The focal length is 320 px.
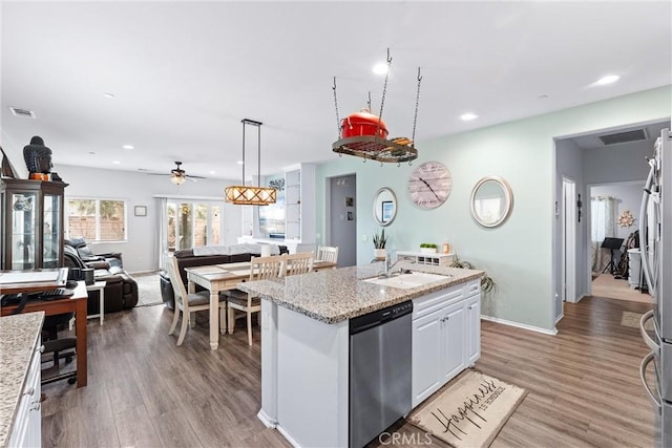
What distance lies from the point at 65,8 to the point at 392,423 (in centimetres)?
317

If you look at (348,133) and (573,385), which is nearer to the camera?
(348,133)

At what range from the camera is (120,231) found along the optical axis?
8070 mm

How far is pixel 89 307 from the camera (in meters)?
4.40

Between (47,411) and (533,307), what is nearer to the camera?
(47,411)

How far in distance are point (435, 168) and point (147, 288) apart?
19.6ft

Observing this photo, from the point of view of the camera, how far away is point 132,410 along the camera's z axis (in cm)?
228

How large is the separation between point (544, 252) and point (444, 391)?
230 cm

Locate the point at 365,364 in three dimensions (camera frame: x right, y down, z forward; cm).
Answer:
(17, 79, 178)

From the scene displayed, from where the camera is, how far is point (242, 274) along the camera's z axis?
143 inches

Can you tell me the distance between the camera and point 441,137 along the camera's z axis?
15.5ft

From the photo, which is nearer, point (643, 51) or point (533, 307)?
point (643, 51)

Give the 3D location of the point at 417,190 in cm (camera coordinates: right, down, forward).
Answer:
(130, -54, 505)

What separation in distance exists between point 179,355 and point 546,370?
11.6 feet

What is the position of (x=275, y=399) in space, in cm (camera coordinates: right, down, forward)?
(-40, 117, 210)

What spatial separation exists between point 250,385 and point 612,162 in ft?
20.7

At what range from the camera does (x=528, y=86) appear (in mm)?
2979

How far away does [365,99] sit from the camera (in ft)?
10.5

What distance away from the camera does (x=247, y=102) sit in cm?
336

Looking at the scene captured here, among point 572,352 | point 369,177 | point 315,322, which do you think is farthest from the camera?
point 369,177

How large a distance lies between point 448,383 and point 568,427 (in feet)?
2.63

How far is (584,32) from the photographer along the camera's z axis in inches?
83.3

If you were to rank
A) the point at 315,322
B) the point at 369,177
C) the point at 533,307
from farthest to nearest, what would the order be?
the point at 369,177
the point at 533,307
the point at 315,322
